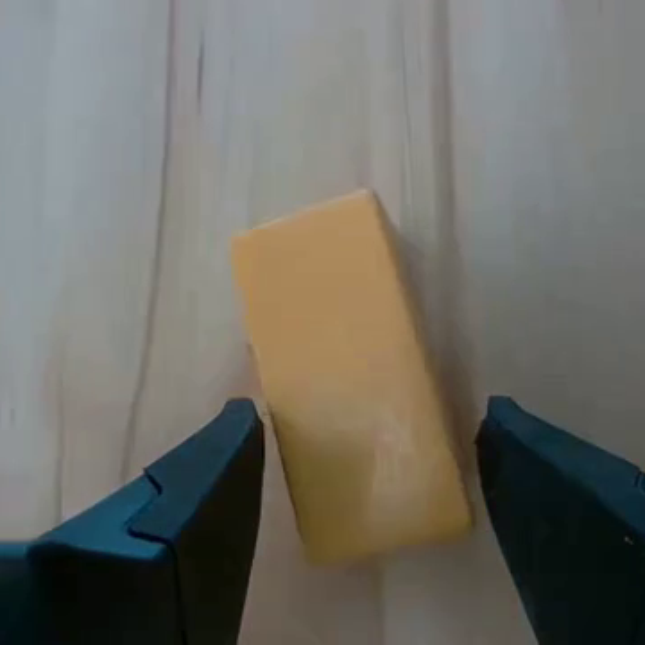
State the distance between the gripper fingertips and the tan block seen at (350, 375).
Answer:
14 mm.
